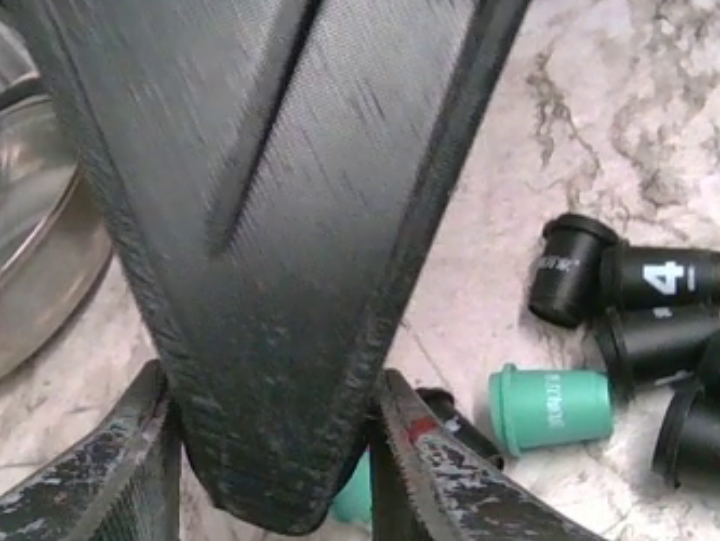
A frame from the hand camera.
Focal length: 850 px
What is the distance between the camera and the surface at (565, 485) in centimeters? 32.6 centimetres
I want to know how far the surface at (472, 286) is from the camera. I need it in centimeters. 41.8 centimetres
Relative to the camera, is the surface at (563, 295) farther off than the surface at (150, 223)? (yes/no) yes
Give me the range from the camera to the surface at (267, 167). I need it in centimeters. 10.7 centimetres
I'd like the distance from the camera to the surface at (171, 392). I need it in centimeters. 11.9 centimetres
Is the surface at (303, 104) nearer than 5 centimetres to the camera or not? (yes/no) no
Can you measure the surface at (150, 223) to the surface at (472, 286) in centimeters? 32.0 centimetres
